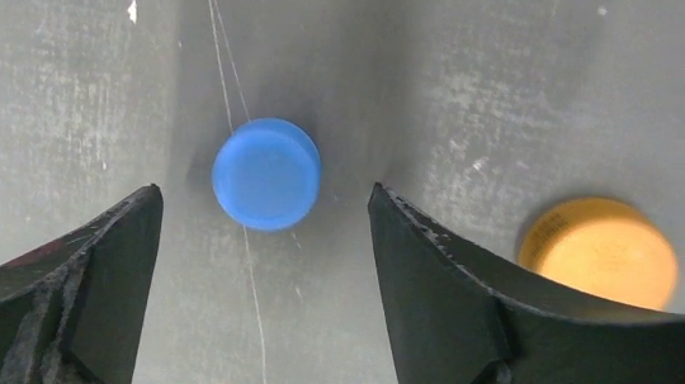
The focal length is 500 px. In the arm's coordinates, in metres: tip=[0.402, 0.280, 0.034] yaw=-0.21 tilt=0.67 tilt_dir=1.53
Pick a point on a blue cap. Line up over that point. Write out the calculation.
Blue cap: at (267, 172)
Going straight down, the gripper lands at: (267, 195)
Offset right in the picture: about 0.000 m
Offset up in the picture: about 0.006 m
Picture right, in the arm's axes = (cos(yaw), sin(yaw)) = (cos(-0.21), sin(-0.21)) = (0.978, -0.208)
Picture up, in the arm's axes = (-sin(yaw), cos(yaw)) = (0.208, 0.978)
Move = offset right * picture right + offset up * picture up = 0.000 * (0.978, -0.208) + 0.006 * (0.208, 0.978) = (0.001, 0.006) m
Goal = tip + move = (0.402, 0.280) + (0.001, 0.006) = (0.403, 0.286) m
Distance to move = sqrt(0.001^2 + 0.006^2) = 0.006 m
Lined up to begin with (within 0.02 m)? 0.006 < 0.02, so yes
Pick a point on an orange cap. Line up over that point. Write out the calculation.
Orange cap: at (593, 245)
Going straight down, the gripper lands at: (267, 195)
Offset right in the picture: about 0.095 m
Offset up in the picture: about -0.011 m
Picture right, in the arm's axes = (cos(yaw), sin(yaw)) = (cos(-0.21), sin(-0.21)) = (0.978, -0.208)
Picture up, in the arm's axes = (-sin(yaw), cos(yaw)) = (0.208, 0.978)
Move = offset right * picture right + offset up * picture up = 0.095 * (0.978, -0.208) + (-0.011) * (0.208, 0.978) = (0.091, -0.031) m
Goal = tip + move = (0.402, 0.280) + (0.091, -0.031) = (0.493, 0.249) m
Distance to move = sqrt(0.091^2 + (-0.031)^2) = 0.096 m
Lined up to begin with (within 0.02 m)? 0.096 >= 0.02, so no
